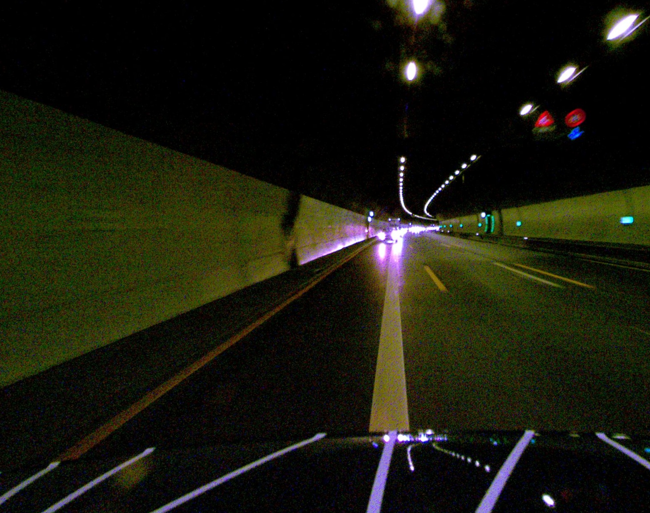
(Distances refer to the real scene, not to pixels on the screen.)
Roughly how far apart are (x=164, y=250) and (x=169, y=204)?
0.84 m

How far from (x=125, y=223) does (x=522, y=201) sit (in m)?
37.4

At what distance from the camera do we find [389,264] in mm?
17231

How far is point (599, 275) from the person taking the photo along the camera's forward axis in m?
10.6

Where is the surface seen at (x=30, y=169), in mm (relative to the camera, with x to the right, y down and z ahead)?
(-3233, -1007, 5153)

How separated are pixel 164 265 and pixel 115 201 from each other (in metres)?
1.63

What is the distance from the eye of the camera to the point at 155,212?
7616mm

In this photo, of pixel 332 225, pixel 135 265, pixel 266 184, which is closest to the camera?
pixel 135 265

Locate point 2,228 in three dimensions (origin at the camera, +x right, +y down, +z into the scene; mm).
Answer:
(-3341, -322, 4956)

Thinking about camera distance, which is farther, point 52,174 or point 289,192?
point 289,192

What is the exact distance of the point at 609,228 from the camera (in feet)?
70.3

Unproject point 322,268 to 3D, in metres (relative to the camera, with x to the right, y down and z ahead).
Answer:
(0.04, 0.45, 16.04)

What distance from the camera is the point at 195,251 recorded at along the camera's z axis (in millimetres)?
9054

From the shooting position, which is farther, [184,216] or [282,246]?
[282,246]

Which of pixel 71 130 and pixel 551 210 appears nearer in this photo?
pixel 71 130

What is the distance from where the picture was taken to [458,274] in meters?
12.5

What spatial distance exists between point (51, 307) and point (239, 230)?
6.05 meters

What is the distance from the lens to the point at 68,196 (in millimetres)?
5749

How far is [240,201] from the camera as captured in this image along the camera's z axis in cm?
1126

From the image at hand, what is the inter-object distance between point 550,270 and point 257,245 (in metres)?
9.25

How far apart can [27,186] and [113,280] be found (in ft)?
6.07

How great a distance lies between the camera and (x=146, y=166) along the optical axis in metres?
7.10

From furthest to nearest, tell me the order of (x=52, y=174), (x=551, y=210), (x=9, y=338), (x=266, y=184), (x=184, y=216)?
1. (x=551, y=210)
2. (x=266, y=184)
3. (x=184, y=216)
4. (x=52, y=174)
5. (x=9, y=338)
